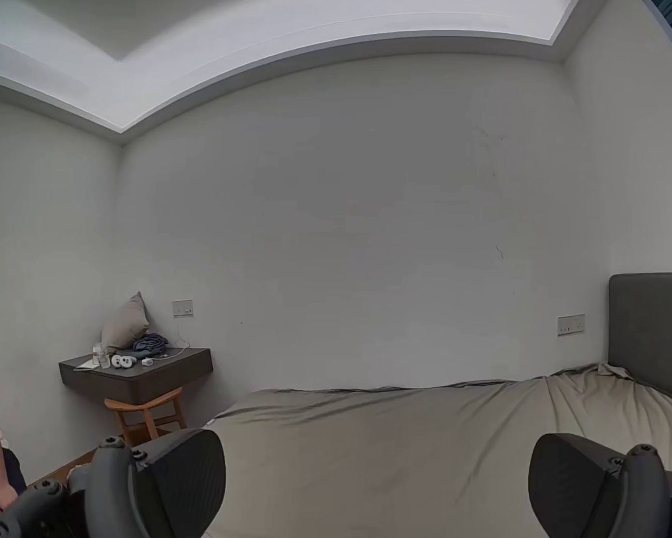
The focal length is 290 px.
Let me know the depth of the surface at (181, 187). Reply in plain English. The camera sees the surface at (181, 187) at a depth of 168.8 cm.
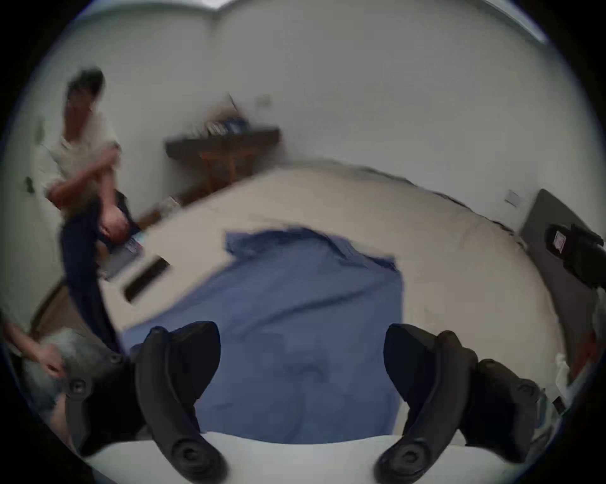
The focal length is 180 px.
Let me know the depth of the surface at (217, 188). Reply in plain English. The camera sees the surface at (217, 188) at a depth of 141.6 cm.
